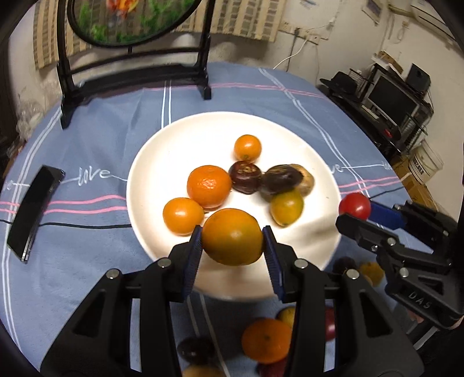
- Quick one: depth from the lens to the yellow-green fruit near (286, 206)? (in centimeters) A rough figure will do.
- 17 centimeters
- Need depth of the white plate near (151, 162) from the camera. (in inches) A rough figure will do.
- 8 inches
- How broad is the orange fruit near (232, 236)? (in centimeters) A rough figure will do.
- 4 centimeters
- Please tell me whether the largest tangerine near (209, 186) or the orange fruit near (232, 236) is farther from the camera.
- The largest tangerine
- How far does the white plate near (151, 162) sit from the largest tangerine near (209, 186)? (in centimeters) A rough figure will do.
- 8 centimeters
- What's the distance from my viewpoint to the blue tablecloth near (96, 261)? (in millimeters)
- 133 millimeters
